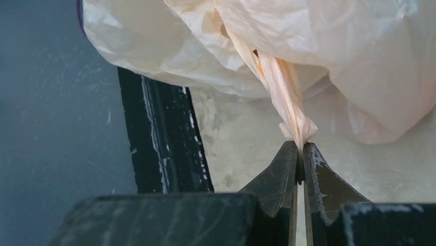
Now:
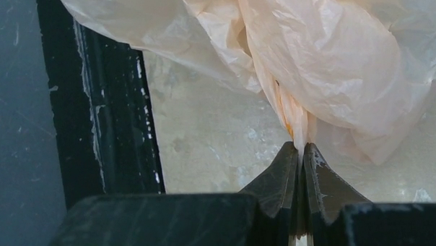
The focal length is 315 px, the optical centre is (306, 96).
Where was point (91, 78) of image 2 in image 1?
[158, 136]
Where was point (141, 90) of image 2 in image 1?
[195, 137]
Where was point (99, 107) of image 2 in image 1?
[165, 159]
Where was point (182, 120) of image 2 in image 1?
[229, 157]
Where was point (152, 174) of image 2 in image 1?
hidden
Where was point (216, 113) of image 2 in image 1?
[255, 144]
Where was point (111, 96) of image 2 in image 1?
[174, 148]
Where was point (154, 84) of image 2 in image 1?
[205, 130]
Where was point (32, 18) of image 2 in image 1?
[117, 100]
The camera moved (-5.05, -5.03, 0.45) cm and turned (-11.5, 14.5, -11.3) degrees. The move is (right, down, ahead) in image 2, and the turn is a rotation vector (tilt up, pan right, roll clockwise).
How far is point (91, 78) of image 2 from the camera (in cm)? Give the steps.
Same point in image 1: (158, 136)
Lens distortion: small
With the camera's turn undone = (158, 136) rotated by (11.5, -14.5, 11.3) degrees = (45, 30)
Parallax in y = 30 - 78 = -48 px
Pixels from centre = 30 - 96 = -66 px
Depth = (focal length · move down - pixels from centre · move ahead) / parallax = (315 · (-5.03) - (-66) · 0.45) / (-48) = (-1584.45 - (-29.7)) / (-48) = -1554.75 / (-48) = 32.4 cm
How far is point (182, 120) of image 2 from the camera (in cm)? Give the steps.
Same point in image 1: (229, 157)
Lens distortion: small
With the camera's turn undone = (229, 157) rotated by (11.5, -14.5, 11.3) degrees = (134, 70)
Parallax in y = 70 - 120 = -50 px
Pixels from centre = 70 - 96 = -26 px
Depth = (focal length · move down - pixels from centre · move ahead) / parallax = (315 · (-5.03) - (-26) · 0.45) / (-50) = (-1584.45 - (-11.7)) / (-50) = -1572.75 / (-50) = 31.5 cm
